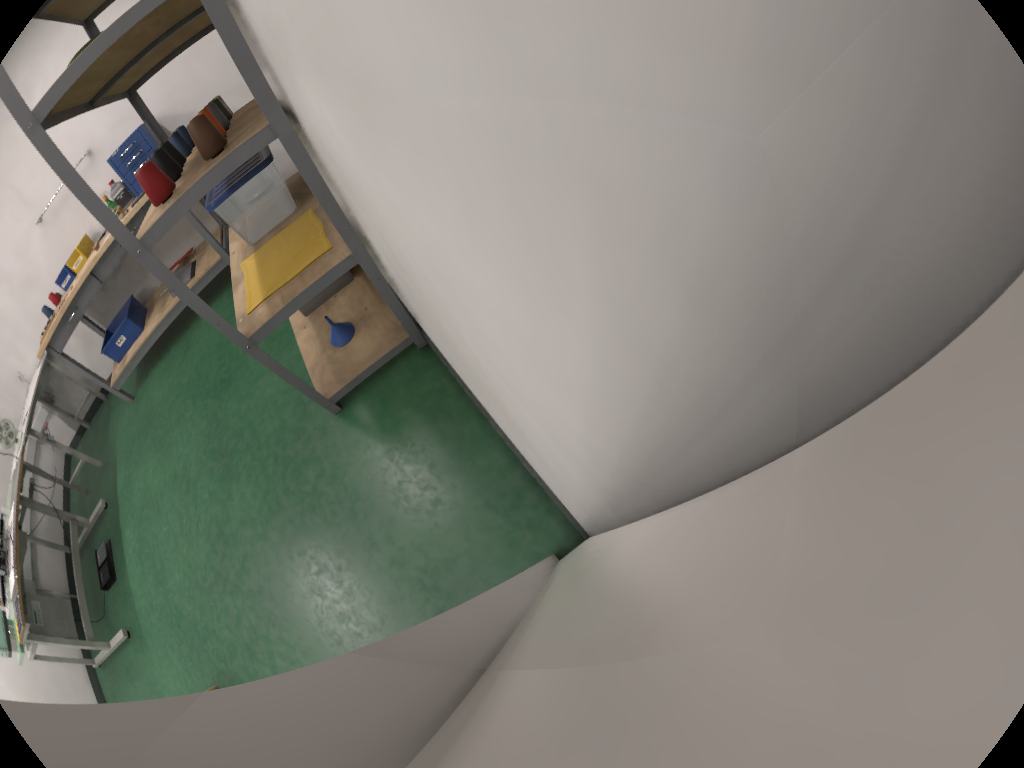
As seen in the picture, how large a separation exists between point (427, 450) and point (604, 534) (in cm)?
81.0

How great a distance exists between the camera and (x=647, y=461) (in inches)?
6.49

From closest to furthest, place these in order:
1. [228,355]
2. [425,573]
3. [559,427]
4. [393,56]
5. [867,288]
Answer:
1. [867,288]
2. [393,56]
3. [559,427]
4. [425,573]
5. [228,355]

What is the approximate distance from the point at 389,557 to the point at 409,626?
0.762ft

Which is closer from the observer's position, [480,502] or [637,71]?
[637,71]

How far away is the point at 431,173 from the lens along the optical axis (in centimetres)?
15.5

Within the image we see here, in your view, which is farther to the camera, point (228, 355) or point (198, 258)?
point (198, 258)

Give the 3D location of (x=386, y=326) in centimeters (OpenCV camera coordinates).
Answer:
(-46.4, -21.2, 128.0)

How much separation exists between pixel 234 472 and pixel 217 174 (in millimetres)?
1267

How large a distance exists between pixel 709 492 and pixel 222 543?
1.76m

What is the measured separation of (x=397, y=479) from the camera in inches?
44.40

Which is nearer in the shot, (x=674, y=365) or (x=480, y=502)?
(x=674, y=365)

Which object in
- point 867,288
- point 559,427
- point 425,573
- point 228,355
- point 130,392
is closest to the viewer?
point 867,288

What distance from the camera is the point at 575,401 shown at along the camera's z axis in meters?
0.21

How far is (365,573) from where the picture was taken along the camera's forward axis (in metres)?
1.00

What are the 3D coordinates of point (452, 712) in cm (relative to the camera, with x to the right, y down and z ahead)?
(-1.6, 8.7, 6.8)

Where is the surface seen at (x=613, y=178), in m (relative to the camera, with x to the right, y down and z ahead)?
(0.022, -0.044, 0.068)

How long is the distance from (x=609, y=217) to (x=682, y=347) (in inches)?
1.49

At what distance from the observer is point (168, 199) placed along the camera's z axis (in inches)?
18.92

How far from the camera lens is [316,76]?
195 mm

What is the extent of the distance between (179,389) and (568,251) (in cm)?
247.0

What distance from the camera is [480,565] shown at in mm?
975

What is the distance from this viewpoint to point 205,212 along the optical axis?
172.5 centimetres
